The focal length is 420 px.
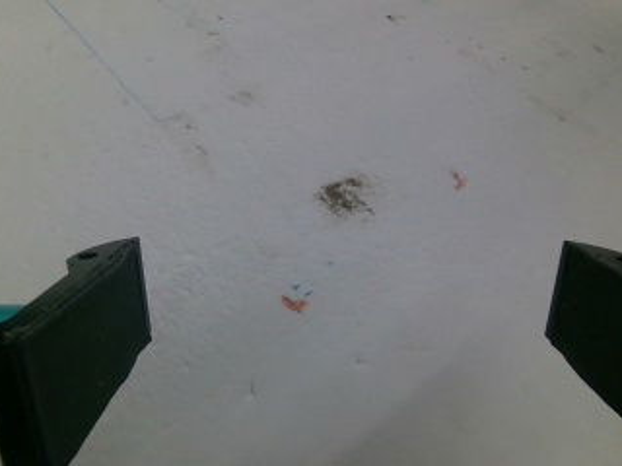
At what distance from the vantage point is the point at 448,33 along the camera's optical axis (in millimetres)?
268

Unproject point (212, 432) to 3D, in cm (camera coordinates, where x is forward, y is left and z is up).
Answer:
(11.8, 2.8, -5.6)

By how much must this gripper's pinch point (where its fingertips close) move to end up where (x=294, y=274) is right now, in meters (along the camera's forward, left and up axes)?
(0.038, 0.015, -0.009)

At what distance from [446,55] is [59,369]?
25.9 cm

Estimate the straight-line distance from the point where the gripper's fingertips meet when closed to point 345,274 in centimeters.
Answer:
4.3

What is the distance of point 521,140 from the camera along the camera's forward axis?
0.709 feet

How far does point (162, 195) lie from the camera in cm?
16.1

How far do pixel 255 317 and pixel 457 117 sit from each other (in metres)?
0.152

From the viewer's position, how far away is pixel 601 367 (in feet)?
0.271

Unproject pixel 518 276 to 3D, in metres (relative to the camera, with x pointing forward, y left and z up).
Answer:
(0.167, -0.081, -0.017)

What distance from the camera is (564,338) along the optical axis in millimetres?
93

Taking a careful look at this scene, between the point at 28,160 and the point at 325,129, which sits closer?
the point at 28,160

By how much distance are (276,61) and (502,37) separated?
0.521ft

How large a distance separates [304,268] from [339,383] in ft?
0.137

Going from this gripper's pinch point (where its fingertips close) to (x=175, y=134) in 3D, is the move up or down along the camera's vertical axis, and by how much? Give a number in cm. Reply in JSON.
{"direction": "up", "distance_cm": 4.9}

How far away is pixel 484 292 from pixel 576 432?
0.170 ft

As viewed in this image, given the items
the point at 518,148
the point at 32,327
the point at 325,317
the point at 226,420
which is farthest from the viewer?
the point at 518,148

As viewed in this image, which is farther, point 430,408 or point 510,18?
point 510,18

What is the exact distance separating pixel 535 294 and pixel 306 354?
0.307ft

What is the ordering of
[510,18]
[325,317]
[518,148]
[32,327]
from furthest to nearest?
[510,18] → [518,148] → [325,317] → [32,327]

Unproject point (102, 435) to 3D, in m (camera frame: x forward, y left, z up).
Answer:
(0.113, 0.057, -0.055)

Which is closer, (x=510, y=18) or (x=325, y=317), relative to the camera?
(x=325, y=317)

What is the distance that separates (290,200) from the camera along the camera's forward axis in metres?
0.170

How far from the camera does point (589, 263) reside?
86mm

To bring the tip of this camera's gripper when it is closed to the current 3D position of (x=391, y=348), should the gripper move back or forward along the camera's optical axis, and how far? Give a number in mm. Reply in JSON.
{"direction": "forward", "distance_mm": 28}

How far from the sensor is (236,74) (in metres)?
0.211

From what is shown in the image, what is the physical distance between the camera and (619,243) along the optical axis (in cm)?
18.6
